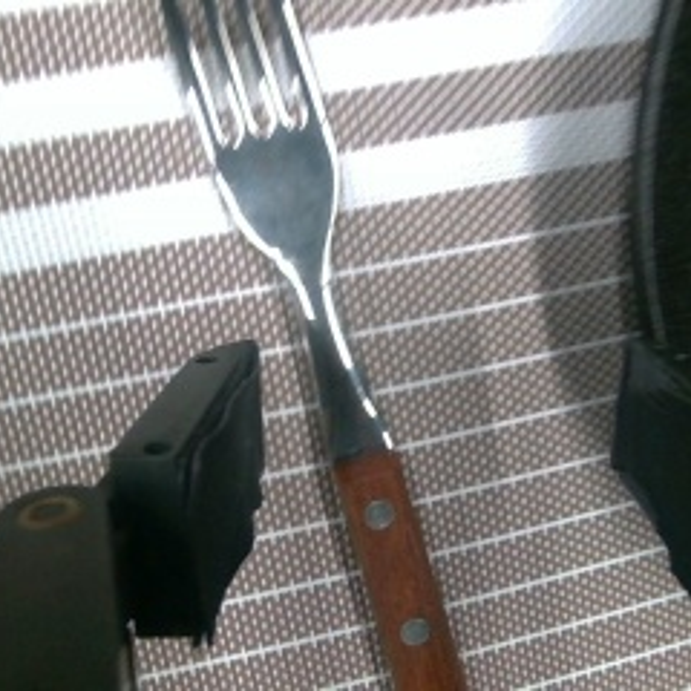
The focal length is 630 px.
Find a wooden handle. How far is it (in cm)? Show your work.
Position in the image: (384, 525)
Edges: (367, 584), (431, 565)
Span in pixels = √((431 - 367)² + (584 - 565)²) = 67 px
Physical span ≈ 1.3 cm
Depth = focal length · physical span / span in pixels = 630 · 1.3 / 67 = 12.2 cm
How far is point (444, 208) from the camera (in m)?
0.127
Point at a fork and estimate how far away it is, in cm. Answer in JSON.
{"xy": [269, 145], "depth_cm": 12.1}
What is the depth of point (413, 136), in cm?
12.4
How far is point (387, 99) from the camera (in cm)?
12.3
